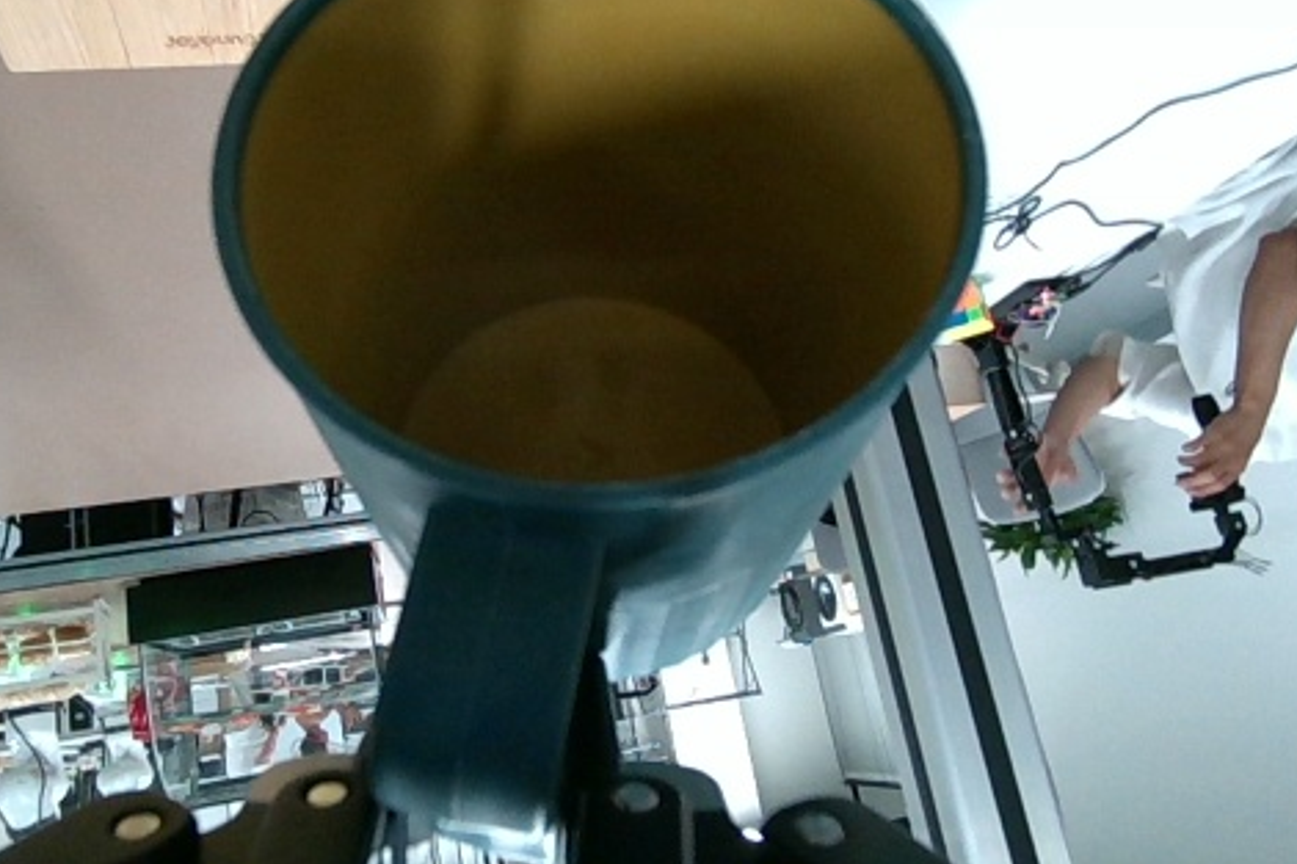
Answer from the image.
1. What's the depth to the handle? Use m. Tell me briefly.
Approximately 0.106 metres.
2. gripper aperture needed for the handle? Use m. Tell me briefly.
Around 0.019 metres across.
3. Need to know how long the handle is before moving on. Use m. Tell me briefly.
Estimated 0.031 metres.
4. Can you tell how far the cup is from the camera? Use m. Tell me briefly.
Approximately 0.179 metres.
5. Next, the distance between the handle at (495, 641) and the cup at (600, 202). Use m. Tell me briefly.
Just about 0.092 metres.
